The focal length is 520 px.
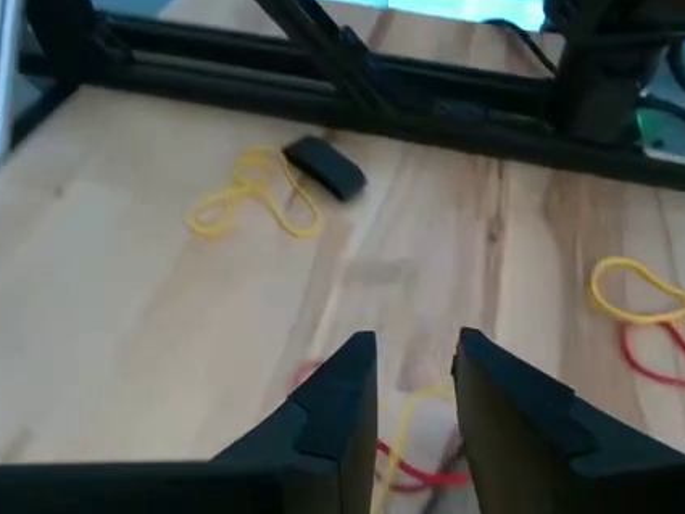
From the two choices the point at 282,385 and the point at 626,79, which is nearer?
the point at 282,385

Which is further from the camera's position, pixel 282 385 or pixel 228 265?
pixel 228 265

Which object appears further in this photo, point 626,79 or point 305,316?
point 626,79

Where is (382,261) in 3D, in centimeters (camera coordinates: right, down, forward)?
(2.3, 0.3, 28.9)

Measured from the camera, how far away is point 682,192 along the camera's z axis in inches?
12.82

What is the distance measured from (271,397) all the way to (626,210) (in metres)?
0.24

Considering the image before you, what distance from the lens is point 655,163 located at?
0.32 meters

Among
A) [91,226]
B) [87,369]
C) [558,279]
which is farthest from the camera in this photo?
[91,226]

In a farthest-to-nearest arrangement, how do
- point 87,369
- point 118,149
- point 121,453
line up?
1. point 118,149
2. point 87,369
3. point 121,453

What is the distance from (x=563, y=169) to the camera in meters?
0.34

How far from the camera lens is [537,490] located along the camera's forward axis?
0.207 feet

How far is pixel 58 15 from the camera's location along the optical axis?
1.171ft

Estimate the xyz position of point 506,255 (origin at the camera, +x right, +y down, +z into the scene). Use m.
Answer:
(0.093, -0.001, 0.292)

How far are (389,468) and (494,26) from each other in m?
0.40

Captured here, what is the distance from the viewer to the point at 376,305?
0.27 metres

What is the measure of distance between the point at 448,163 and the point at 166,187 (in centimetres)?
17.9

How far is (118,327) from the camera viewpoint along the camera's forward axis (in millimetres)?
263

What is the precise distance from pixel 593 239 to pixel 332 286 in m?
0.16

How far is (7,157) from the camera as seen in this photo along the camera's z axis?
13.60 inches

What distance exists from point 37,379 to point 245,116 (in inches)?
8.40

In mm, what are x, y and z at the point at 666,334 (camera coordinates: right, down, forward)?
(167, 40, 258)

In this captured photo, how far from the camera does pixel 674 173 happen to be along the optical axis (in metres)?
0.32

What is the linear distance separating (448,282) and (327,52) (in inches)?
6.41
